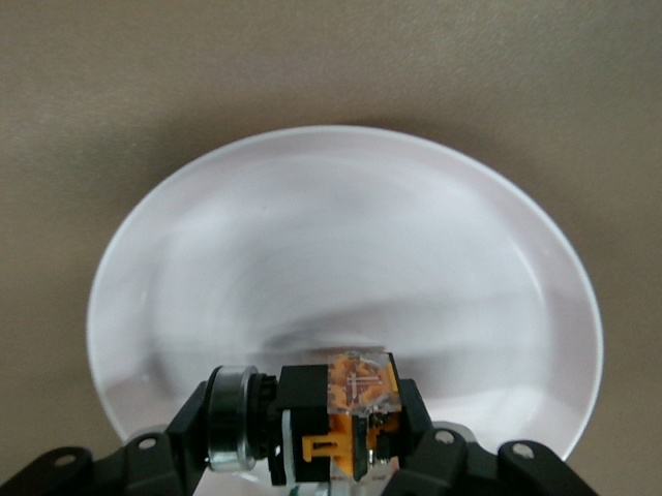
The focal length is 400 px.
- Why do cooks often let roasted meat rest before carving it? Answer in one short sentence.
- Resting helps the meat keep its juices when it is cut.
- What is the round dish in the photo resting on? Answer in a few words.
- A plain brownish surface
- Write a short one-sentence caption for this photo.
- A gripper holds a small switch-like part over an empty white plate.
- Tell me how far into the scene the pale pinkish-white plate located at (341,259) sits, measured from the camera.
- 5.7in
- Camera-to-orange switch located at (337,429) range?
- 4.8in
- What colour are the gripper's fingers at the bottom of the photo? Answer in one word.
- Black
